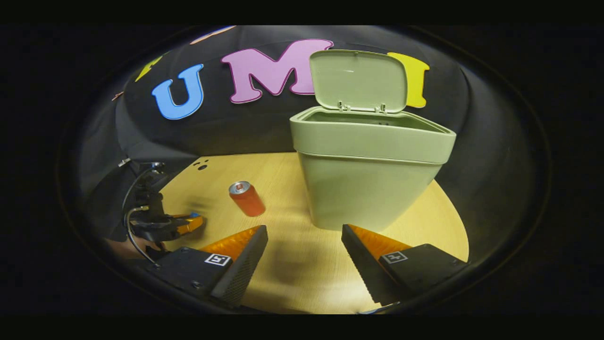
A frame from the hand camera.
depth reading for the garbage bin located at (368, 184): 0.183 m
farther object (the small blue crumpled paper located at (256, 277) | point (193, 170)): not found
farther item, point (331, 147) vs point (267, 115): point (267, 115)
the pop can located at (247, 198) distance from lens: 0.307 m
